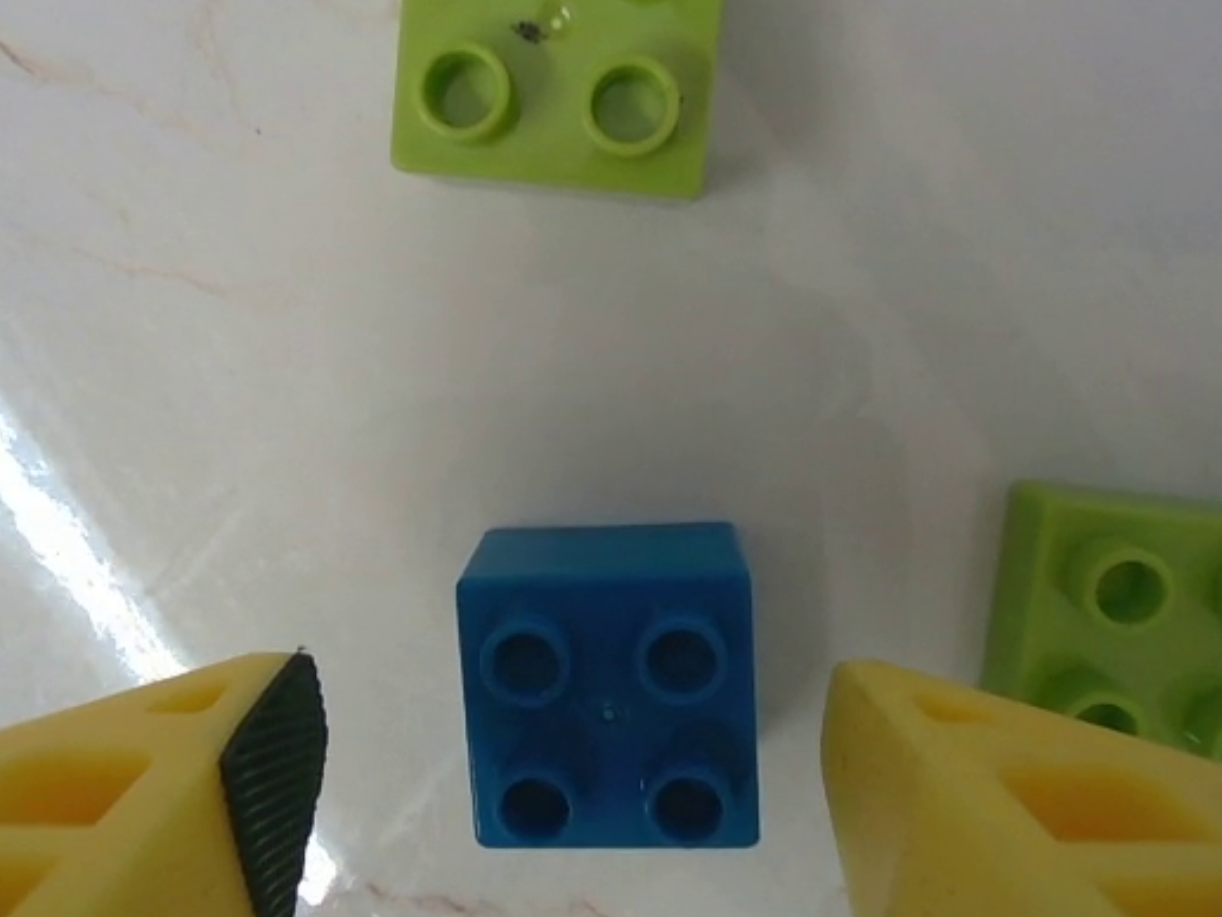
Suppose the picture is spun 180°: on which side of the lime brick located at column 1164, row 615 does the blue brick located at column 611, row 681 land, left or right? Answer: right
Would the lime brick located at column 1164, row 615 get closer to the centre if the camera's view shifted right? Answer: yes
